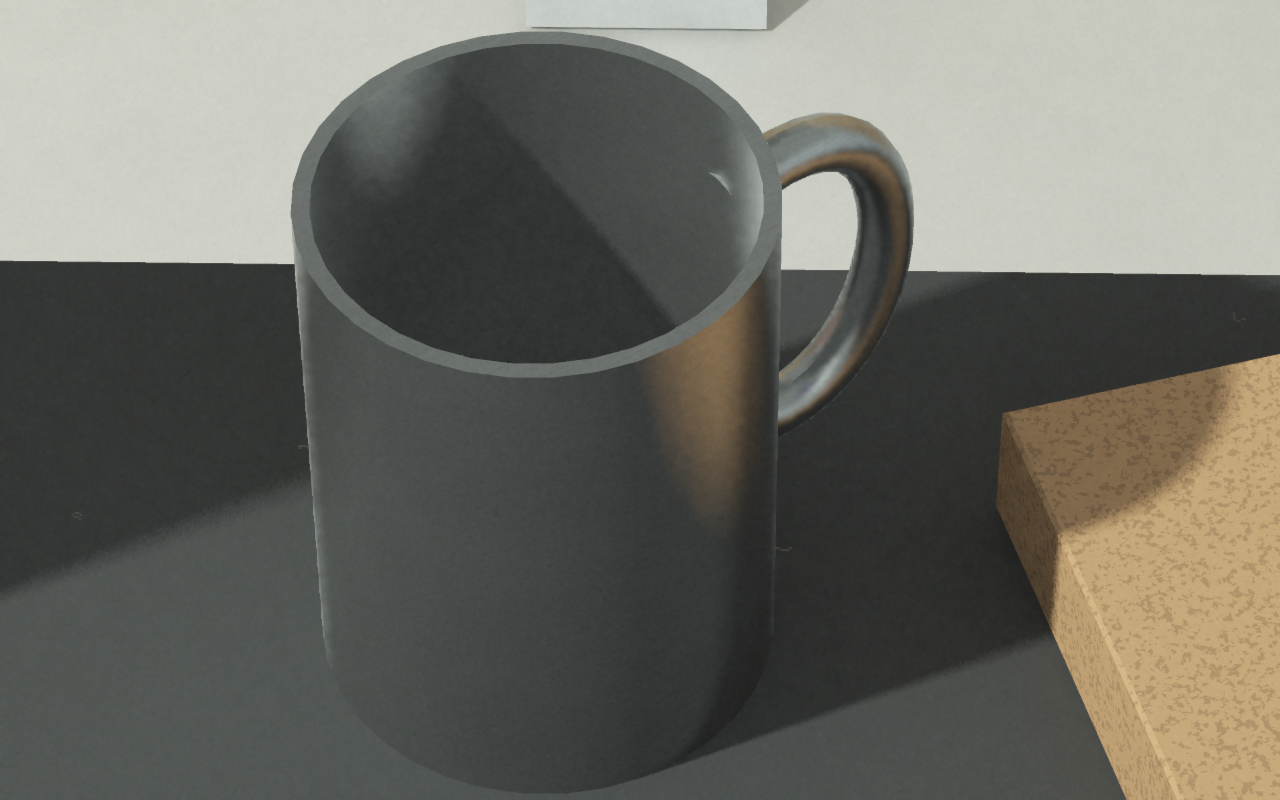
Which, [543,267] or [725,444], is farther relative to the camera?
[543,267]

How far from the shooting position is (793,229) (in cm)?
224.3

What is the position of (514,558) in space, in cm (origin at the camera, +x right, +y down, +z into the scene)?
(-2.0, 2.6, 83.7)

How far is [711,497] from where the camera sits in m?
0.84

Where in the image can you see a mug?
(577,490)

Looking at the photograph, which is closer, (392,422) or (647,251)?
(392,422)

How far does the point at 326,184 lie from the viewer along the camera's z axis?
84.6 cm

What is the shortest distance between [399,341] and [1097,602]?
13.8 cm

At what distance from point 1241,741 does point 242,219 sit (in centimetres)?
142.6

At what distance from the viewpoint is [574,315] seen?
0.90 m

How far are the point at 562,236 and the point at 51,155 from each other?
1410 mm

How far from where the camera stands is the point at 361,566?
85.9 cm

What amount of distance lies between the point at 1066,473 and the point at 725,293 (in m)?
0.10

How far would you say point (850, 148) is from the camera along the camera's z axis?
866mm

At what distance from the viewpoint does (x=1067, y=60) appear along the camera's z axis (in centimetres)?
231.4

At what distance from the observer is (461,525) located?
0.83m

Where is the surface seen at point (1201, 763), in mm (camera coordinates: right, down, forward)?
(92, 60, 851)
